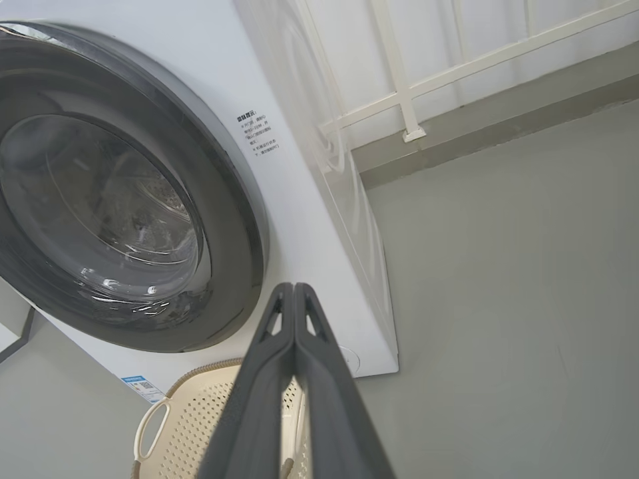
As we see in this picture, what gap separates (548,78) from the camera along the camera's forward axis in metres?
1.064

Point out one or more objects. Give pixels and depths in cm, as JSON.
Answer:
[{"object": "door", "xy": [233, 219], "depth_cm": 33.9}]

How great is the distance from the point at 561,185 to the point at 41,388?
159.9 cm

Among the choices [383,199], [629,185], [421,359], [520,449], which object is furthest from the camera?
[383,199]

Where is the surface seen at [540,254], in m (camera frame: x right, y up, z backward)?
(0.410, -0.028, -0.644)

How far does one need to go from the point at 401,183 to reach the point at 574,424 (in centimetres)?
78.1

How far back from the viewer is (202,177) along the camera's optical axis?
12.43 inches

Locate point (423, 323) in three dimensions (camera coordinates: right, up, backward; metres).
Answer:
(0.190, -0.155, -0.617)

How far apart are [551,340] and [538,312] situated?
0.057 meters

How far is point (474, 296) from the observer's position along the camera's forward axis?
625mm

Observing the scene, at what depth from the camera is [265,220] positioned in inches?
14.66

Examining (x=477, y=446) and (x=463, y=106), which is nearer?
(x=477, y=446)

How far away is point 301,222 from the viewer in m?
0.385

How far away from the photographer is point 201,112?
307mm

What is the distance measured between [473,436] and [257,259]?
0.368 metres

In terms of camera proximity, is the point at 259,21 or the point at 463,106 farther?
the point at 463,106

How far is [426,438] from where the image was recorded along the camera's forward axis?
46.4 centimetres

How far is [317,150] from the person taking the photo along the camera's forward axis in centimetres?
40.8
